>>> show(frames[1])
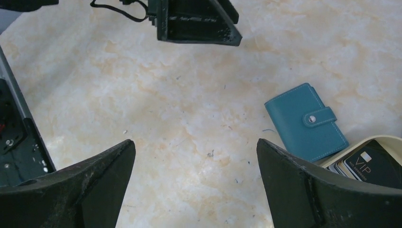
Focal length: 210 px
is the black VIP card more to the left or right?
right
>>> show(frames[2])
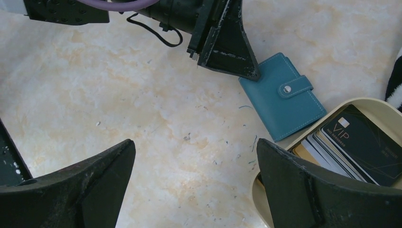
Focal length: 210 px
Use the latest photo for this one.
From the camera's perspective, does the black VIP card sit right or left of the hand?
right
